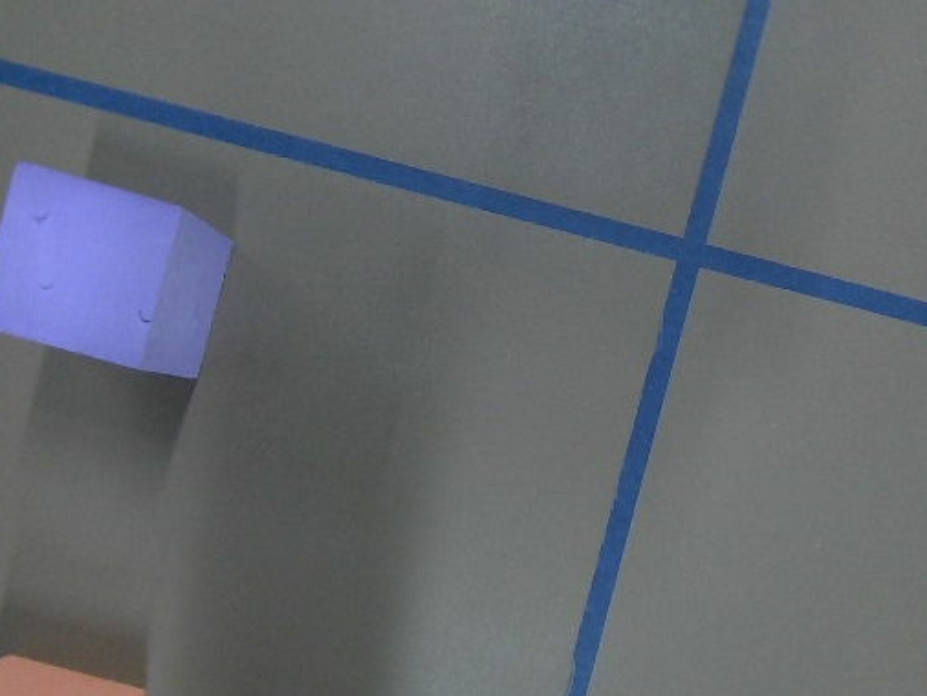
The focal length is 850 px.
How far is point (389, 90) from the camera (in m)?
0.36
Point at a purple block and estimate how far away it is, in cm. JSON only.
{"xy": [107, 273], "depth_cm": 29.8}
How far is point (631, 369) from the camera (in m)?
0.36
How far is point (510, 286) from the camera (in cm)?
36.2
